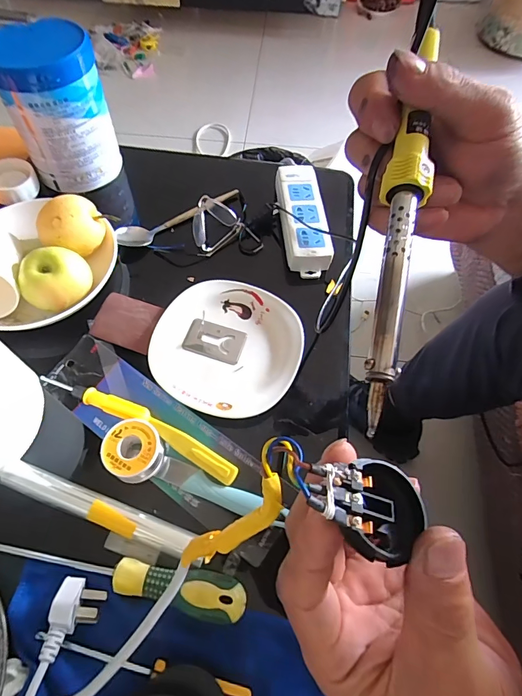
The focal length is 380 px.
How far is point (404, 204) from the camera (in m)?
0.18
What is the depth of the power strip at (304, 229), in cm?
54.2
